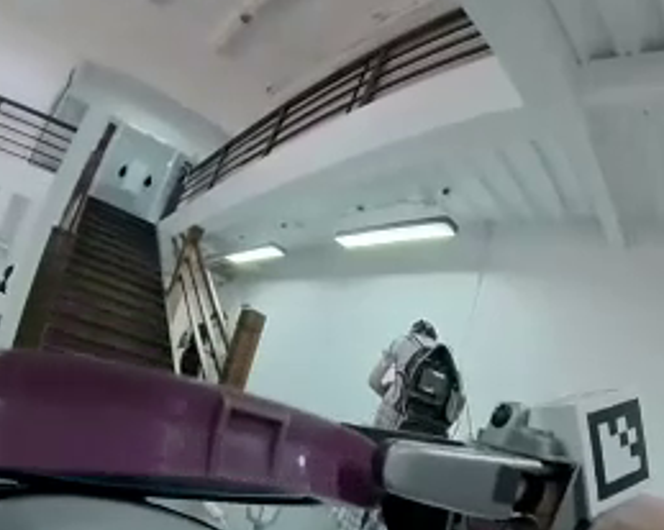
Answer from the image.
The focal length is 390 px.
Query: How far off is the spot at pixel column 506, row 290 from whoever took this picture? Round it.
Result: 2.9 m
Query: From the camera, how far is the spot at pixel column 88, row 239? Round it.
Result: 4.5 m
Query: The spot at pixel column 506, row 290 is how far from the spot at pixel column 475, row 149? Round it.
Result: 1.2 m
Query: Which one's further back, the spot at pixel column 319, row 83 or the spot at pixel column 511, row 395?
Result: The spot at pixel column 319, row 83
Query: Find which of the spot at pixel column 547, row 293 and the spot at pixel column 475, row 149 lies farther from the camera.
Result: The spot at pixel column 547, row 293
Query: What's the distance to the spot at pixel column 606, row 249 from the camera position? Round it.
Result: 2.5 m
